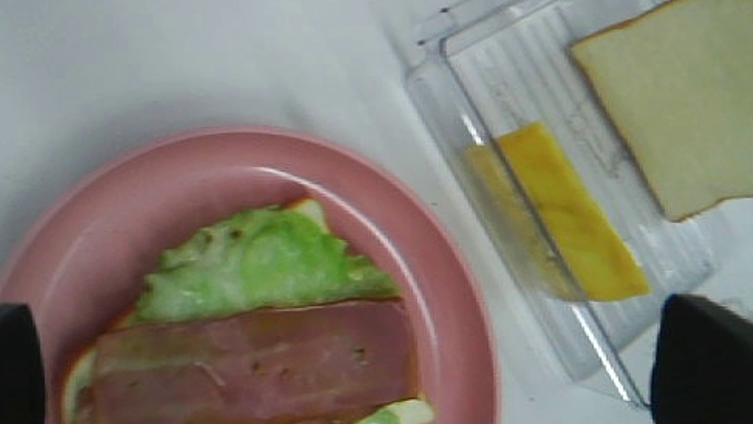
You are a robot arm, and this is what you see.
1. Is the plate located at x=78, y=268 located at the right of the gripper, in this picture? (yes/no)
No.
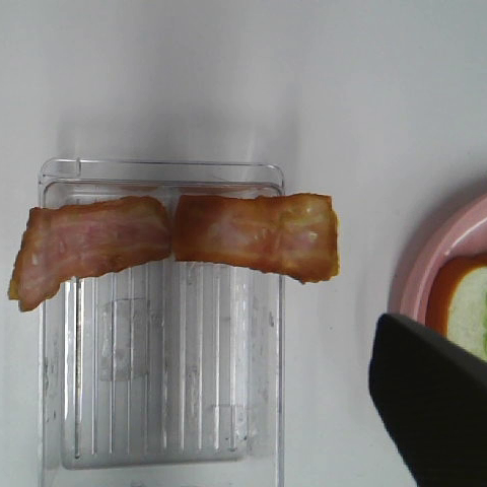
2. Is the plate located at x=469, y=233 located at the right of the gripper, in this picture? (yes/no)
Yes.
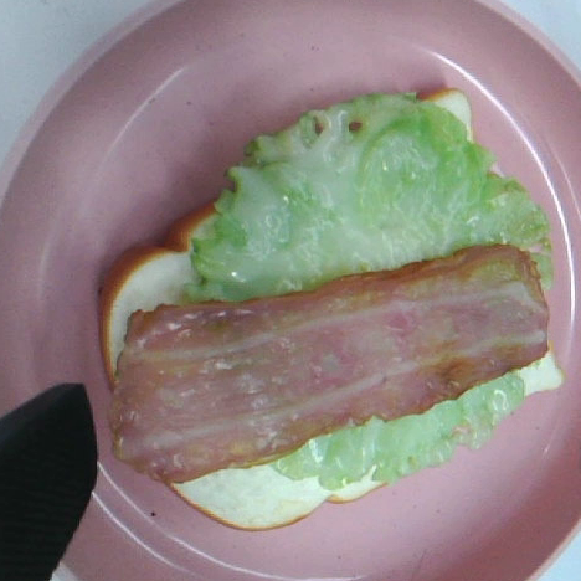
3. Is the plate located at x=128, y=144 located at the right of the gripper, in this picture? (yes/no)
No.
